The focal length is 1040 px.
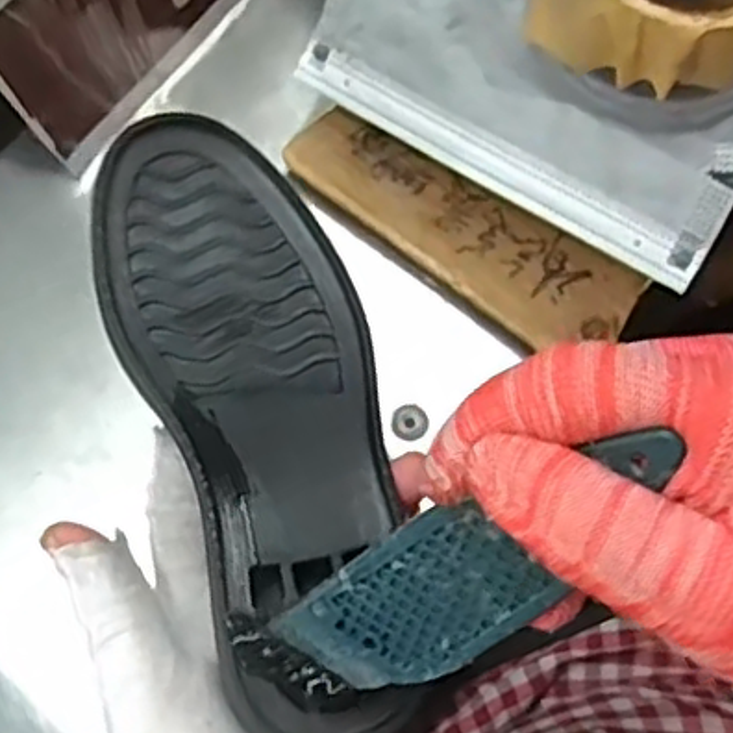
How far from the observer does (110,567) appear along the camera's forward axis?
0.283 meters

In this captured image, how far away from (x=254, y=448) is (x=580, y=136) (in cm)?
16.4

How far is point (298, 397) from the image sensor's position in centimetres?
32.0

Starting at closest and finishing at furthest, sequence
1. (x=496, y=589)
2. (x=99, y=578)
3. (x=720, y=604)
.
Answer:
(x=720, y=604) < (x=496, y=589) < (x=99, y=578)

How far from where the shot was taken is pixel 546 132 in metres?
0.371

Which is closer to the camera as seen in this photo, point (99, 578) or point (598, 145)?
point (99, 578)

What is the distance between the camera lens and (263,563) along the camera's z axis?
29.1 cm

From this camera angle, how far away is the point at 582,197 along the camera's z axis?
37.1 centimetres

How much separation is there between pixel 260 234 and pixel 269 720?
0.507ft

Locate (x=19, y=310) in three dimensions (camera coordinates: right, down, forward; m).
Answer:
(-0.141, -0.022, 0.430)

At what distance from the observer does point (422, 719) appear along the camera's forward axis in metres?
0.576

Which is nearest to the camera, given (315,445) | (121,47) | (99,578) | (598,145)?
(99,578)

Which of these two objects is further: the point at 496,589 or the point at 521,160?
the point at 521,160

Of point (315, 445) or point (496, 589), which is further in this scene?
point (315, 445)

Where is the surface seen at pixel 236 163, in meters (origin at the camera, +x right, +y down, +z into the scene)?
(-0.043, -0.067, 0.348)

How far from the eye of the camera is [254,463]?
306 millimetres

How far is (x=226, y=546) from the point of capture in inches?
11.43

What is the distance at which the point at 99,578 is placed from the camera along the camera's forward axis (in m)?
0.282

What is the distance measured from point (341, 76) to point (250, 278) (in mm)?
111

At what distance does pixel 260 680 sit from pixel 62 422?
177 millimetres

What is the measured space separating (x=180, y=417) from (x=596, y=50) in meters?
0.188

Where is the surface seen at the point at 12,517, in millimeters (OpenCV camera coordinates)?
(-137, 59, 406)

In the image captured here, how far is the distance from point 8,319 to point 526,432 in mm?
282
